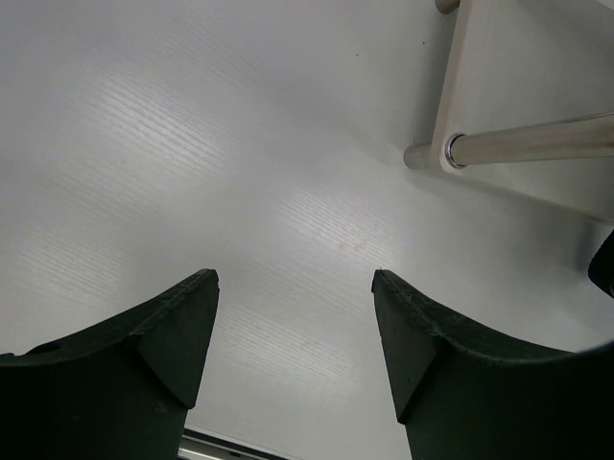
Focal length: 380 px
Question: How much distance separates the camera from the spot at pixel (319, 320)? Tell me briefly.
Answer: Maybe 36.7 centimetres.

Question: Give the 3D distance separating the spot at pixel (240, 402) and the spot at pixel (121, 402). Tell me briefly.
Answer: Close to 30.1 centimetres.

Question: Estimate the true distance between the spot at pixel (203, 131) and the spot at pixel (575, 164). Tell me briefly.
Answer: They're about 36.3 centimetres apart.

Question: Give me the depth of the spot at pixel (350, 444). Tell me briefly.
Answer: Its depth is about 39.6 centimetres.

Question: Identify whichever of the spot at pixel (240, 402) and the spot at pixel (121, 402) lies farther from the camera. Tell me briefly.
Answer: The spot at pixel (240, 402) is deeper.

Question: Which has the larger depth value, the spot at pixel (82, 299) or the spot at pixel (575, 164)? Tell me briefly.
Answer: The farther one is the spot at pixel (575, 164).

Question: please estimate depth for the spot at pixel (203, 131)
Tell me briefly.
Answer: Depth: 31.0 centimetres.

